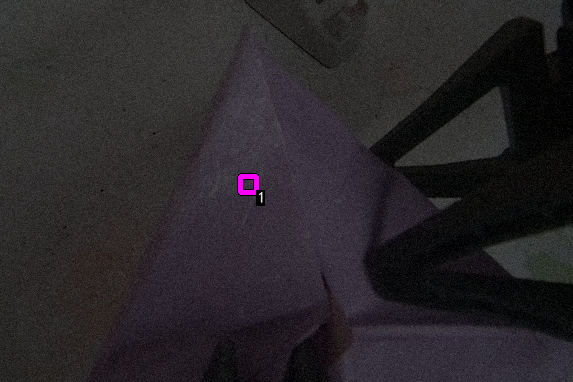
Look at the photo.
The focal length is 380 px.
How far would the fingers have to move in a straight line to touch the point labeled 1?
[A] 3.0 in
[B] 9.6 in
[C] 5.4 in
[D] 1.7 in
[D] 1.7 in
